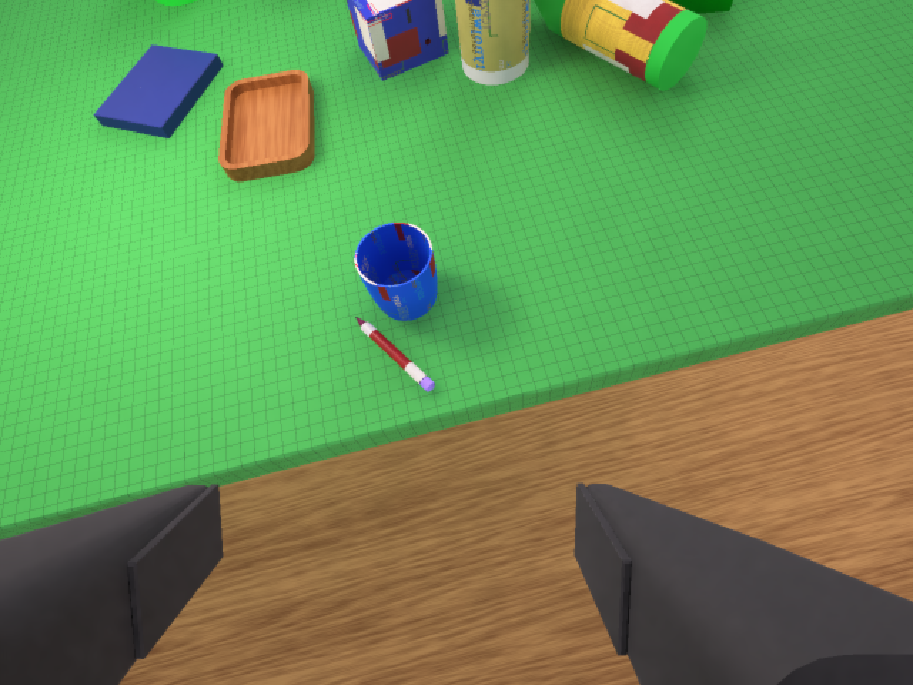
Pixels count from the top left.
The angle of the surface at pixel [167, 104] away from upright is 89°.
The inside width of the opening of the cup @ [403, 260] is 0.05 m.
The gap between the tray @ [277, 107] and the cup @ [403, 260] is 0.15 m.
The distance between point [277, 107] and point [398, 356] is 0.32 m.
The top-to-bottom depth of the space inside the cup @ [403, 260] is 0.05 m.
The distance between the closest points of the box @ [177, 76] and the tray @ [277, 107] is 0.04 m.
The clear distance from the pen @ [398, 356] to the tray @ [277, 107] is 0.18 m.
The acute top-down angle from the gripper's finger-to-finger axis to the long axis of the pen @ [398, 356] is 46°.
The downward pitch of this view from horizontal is 62°.
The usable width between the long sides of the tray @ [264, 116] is 0.07 m.
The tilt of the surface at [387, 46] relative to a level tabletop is 90°.
